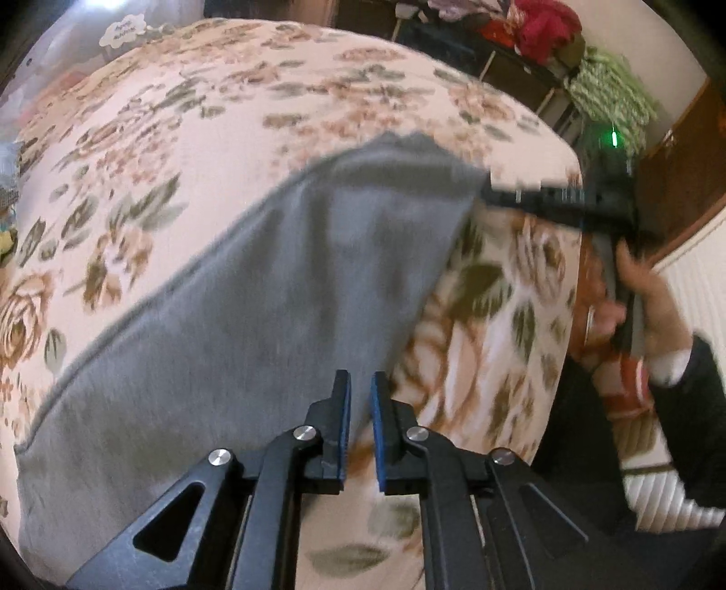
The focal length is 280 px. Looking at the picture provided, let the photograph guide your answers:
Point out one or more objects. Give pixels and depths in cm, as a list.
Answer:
- floral bedspread (181,135): 26.8 cm

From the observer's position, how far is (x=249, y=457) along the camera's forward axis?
0.07 m

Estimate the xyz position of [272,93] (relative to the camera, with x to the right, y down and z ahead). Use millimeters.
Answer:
(-139, -341, 334)

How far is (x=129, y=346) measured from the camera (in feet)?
0.48

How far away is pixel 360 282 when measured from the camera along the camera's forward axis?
0.642 feet

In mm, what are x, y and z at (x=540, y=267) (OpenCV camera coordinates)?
(204, -45, 267)

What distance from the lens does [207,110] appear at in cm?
29.7

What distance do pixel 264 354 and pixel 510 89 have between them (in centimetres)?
175.9

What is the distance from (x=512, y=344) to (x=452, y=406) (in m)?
0.08

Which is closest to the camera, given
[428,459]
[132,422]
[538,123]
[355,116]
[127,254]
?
[428,459]

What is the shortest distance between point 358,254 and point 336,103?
29.8 centimetres

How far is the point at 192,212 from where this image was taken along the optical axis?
226 millimetres

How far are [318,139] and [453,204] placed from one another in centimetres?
18.0

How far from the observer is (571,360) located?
0.27 m

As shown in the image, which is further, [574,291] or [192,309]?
[574,291]

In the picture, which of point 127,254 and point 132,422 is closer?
point 132,422

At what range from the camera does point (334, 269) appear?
19.5 centimetres

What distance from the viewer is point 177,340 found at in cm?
15.5
